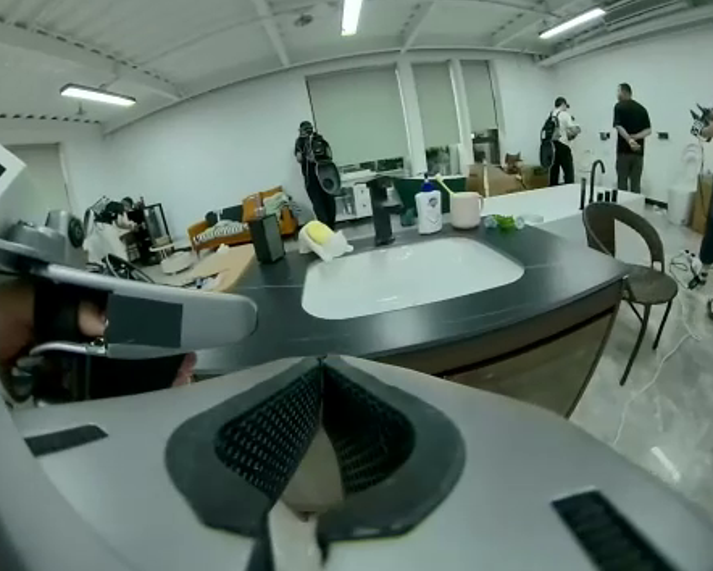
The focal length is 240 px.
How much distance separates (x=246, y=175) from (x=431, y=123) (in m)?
3.269

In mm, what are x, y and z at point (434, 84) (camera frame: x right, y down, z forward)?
(1446, -3300, 3216)

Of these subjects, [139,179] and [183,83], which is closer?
[183,83]

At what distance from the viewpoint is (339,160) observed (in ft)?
12.021

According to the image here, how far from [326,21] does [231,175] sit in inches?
105.96

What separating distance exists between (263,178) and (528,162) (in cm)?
473.3

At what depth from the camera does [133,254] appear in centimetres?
303.4

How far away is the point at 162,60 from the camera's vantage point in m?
1.647

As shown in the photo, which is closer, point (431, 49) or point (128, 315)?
point (128, 315)

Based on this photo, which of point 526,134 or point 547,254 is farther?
point 526,134

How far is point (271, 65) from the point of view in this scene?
261.5 cm

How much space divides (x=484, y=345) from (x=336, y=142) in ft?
13.206

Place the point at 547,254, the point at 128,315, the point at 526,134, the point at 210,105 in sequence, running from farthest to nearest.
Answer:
the point at 526,134
the point at 210,105
the point at 547,254
the point at 128,315

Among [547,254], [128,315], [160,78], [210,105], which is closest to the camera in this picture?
[128,315]

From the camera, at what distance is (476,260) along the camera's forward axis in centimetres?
50.1

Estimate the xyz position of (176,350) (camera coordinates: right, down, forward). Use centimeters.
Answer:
(-7.7, 3.2, 9.0)

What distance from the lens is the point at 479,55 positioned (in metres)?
2.918

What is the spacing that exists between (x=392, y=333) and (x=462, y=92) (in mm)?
4751

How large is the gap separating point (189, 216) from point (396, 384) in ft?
15.233

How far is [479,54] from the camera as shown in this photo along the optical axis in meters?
2.902

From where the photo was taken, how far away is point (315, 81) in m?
3.022

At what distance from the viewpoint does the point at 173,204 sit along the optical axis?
337.7 cm

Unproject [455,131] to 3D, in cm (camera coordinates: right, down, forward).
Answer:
(181.6, -259.2, 361.3)
